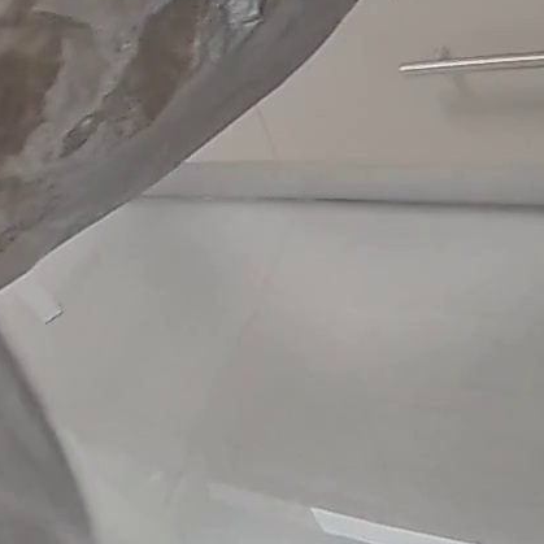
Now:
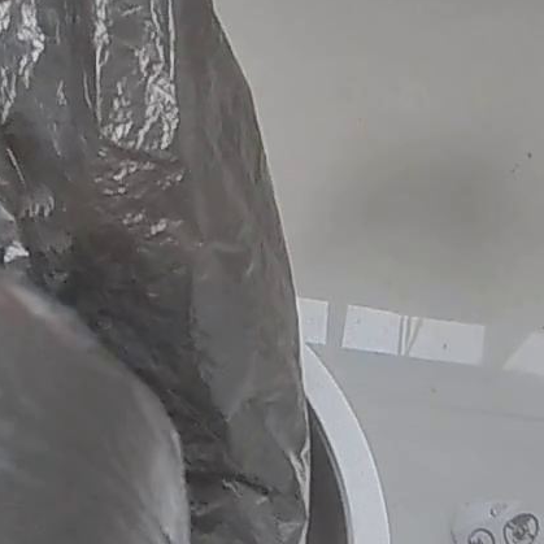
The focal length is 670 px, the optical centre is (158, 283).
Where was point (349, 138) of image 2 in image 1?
out of view
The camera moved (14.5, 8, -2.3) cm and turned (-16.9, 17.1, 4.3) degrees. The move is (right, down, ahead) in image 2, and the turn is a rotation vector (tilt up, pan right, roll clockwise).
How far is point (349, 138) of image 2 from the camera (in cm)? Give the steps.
In image 1: out of view, so can't triangulate
Estimated depth ≈ 53.4 cm
